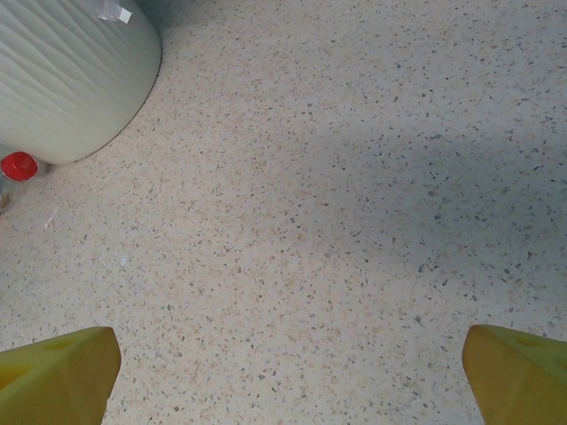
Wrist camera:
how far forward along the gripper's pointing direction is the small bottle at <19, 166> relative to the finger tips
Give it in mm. ~286 millimeters
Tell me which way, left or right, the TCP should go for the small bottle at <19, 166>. left
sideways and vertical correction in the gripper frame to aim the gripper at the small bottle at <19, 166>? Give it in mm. left by 289 millimeters and down by 43 millimeters
